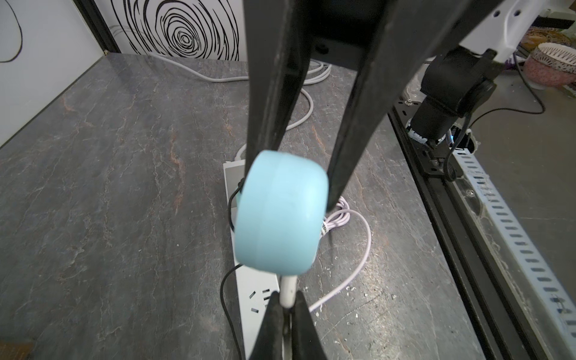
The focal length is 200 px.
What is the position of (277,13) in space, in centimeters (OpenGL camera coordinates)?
(-0.3, 5.0, -6.4)

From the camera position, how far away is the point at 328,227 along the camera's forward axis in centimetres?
27.5

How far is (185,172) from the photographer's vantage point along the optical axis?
0.330m

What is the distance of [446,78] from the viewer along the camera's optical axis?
30.8 cm

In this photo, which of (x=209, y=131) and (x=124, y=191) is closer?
(x=124, y=191)

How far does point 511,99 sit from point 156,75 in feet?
2.851

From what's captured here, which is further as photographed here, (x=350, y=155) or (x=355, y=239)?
(x=355, y=239)

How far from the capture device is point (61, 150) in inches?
13.58

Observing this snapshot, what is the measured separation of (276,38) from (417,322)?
0.972ft

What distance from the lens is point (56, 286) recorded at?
232mm

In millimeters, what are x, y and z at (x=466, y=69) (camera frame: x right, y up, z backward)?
(260, 153, -290)

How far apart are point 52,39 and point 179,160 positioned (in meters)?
0.429

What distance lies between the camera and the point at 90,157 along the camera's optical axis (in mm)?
339

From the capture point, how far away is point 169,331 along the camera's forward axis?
0.214m

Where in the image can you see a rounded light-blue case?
[280,212]

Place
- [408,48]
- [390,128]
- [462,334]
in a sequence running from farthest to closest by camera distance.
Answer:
[390,128]
[462,334]
[408,48]

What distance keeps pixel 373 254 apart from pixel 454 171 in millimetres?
212

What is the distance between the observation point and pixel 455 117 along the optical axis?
34.0cm
